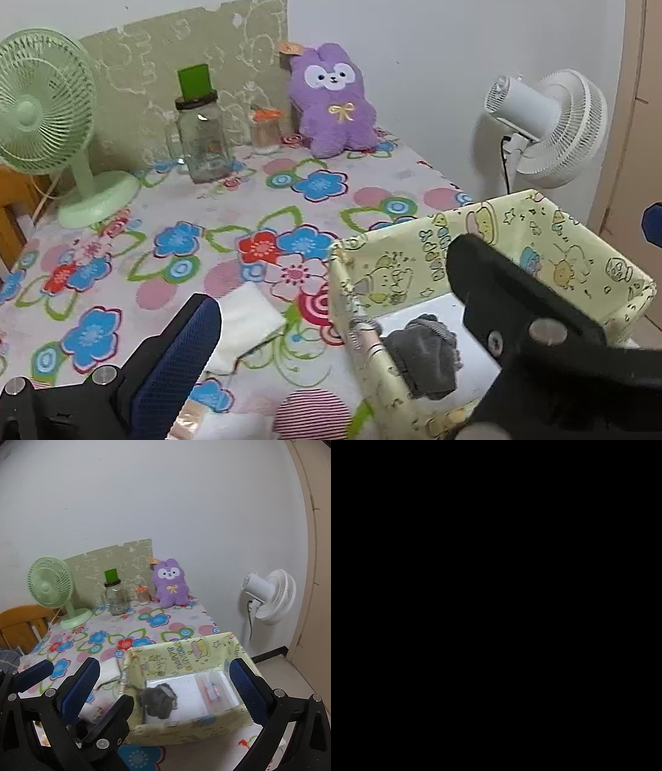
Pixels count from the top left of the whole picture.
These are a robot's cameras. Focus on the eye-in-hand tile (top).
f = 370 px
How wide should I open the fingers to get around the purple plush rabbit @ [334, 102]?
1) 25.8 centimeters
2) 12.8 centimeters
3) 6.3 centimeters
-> 2
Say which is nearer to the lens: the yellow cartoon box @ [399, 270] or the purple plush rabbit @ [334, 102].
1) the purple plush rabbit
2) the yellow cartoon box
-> 2
